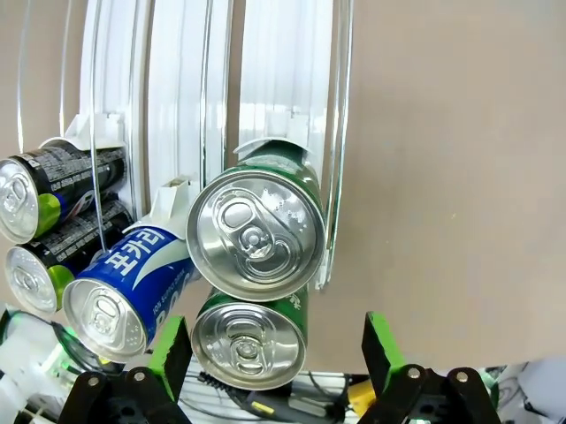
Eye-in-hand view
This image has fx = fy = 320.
How far back from the lens is the rack near (284, 79)?
[A] 64.7 cm
[B] 37.9 cm
[C] 22.2 cm
Answer: C
What's the depth to pixel (456, 323)?
[A] 61.2 cm
[B] 277.5 cm
[C] 130.3 cm
[D] 28.7 cm
Answer: D
Pixel (532, 193): less than 13 cm from camera?
[A] No
[B] Yes
Answer: A
Would you say pixel (513, 378) is behind pixel (67, 215), depth-wise, from the camera's view?
[A] No
[B] Yes
Answer: B
Which of the two, pixel (463, 19) or pixel (303, 353), is further from the camera?
[A] pixel (303, 353)
[B] pixel (463, 19)
Answer: B
